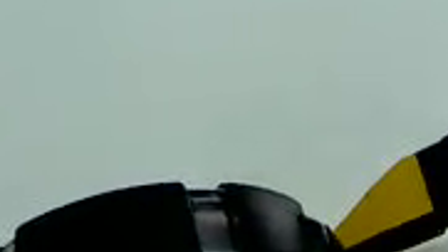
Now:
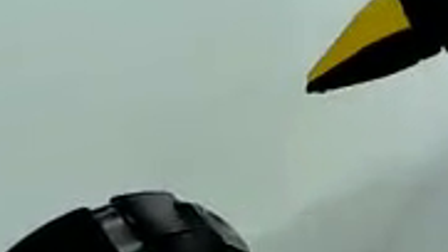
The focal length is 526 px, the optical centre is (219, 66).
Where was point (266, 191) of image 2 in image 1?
hidden
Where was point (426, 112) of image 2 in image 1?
out of view
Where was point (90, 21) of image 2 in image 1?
out of view
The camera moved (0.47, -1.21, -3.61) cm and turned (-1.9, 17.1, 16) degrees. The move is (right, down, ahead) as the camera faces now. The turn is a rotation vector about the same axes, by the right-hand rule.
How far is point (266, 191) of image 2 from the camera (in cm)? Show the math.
Same point in image 1: hidden, so can't triangulate
Depth ~ 24.4 cm
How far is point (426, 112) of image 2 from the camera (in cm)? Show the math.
Same point in image 1: out of view, so can't triangulate
Depth ~ 30.2 cm
